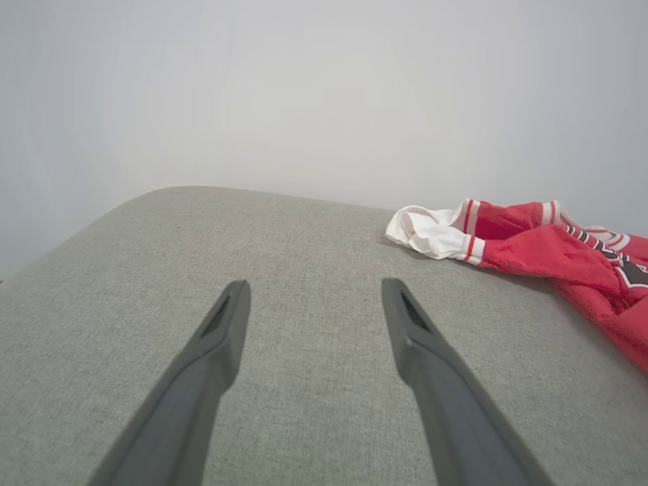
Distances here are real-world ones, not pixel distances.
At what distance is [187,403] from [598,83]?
621 mm

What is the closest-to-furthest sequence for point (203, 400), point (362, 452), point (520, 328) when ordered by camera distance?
point (203, 400) → point (362, 452) → point (520, 328)

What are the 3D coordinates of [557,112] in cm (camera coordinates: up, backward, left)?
(19.3, -47.4, -34.4)

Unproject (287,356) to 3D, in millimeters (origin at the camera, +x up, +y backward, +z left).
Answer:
(-80, -235, 26)

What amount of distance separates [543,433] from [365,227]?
0.821 feet

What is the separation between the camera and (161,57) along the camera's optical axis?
493mm

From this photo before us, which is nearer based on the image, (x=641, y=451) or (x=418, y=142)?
(x=641, y=451)

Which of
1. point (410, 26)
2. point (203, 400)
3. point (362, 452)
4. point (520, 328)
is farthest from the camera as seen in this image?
point (410, 26)

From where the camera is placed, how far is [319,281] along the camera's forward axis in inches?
11.93

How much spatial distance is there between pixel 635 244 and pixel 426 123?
1.003 feet

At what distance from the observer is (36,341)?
238mm

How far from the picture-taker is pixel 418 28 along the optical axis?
1.424 ft

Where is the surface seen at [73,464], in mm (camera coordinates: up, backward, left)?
(-123, -177, 139)

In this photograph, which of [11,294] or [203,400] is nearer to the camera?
[203,400]

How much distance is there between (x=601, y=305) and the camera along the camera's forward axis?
0.271m

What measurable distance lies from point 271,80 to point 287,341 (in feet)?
1.342

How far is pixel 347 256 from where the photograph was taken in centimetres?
33.7

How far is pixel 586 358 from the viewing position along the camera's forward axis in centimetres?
24.9

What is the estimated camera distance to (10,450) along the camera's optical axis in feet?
0.588

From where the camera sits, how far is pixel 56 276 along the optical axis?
302 millimetres

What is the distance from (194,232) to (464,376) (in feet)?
1.138

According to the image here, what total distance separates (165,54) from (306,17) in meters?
0.226

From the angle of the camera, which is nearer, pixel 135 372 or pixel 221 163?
pixel 135 372
